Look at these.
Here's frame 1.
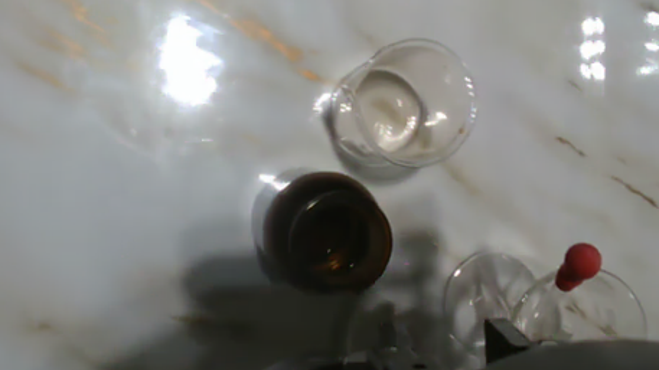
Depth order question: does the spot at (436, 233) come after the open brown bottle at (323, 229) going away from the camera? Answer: yes
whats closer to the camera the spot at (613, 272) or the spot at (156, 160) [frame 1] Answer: spot at (156, 160)
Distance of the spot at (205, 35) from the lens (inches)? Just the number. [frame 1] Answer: 13.6
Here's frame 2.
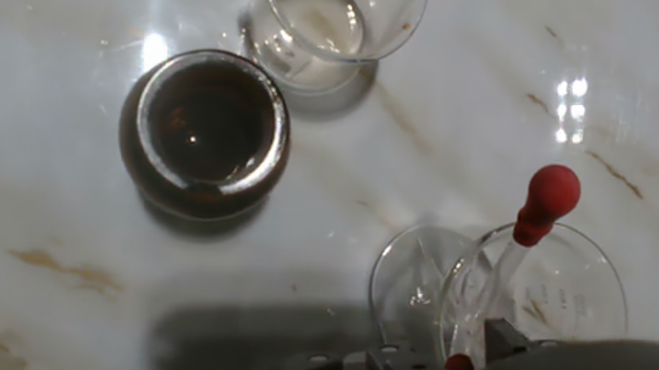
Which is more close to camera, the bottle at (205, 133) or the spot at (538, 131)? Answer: bottle at (205, 133)
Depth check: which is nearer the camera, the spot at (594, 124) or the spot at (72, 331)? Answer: spot at (72, 331)
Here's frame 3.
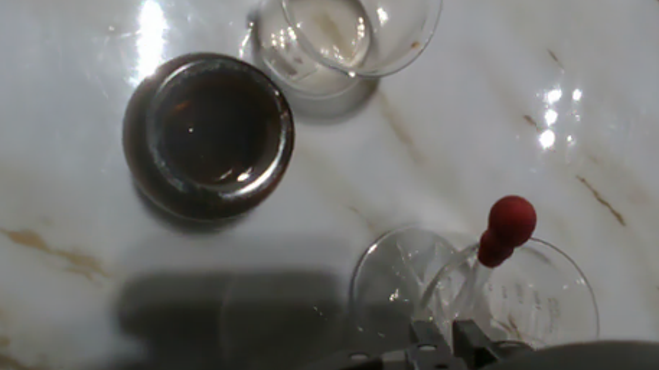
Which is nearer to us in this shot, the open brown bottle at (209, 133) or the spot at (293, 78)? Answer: open brown bottle at (209, 133)
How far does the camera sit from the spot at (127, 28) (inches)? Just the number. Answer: 10.8
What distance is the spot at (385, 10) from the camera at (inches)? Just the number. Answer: 11.8
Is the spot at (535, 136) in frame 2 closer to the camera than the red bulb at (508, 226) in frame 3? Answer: no
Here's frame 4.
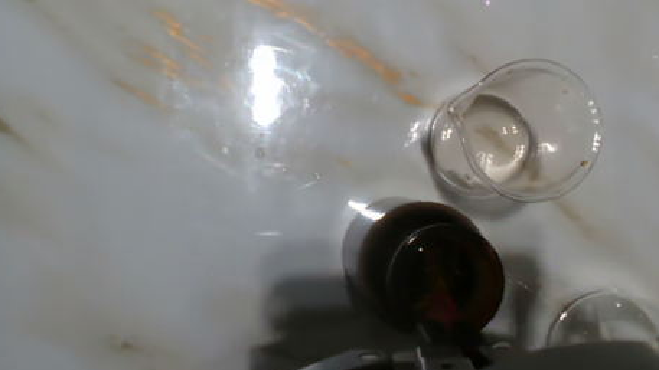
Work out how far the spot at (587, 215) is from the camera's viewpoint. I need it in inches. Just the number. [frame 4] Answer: 13.5
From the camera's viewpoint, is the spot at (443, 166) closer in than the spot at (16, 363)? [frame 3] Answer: no
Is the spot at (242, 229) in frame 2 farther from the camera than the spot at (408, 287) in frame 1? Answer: no
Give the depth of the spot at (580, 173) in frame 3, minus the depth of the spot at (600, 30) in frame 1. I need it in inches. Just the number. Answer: -2.2
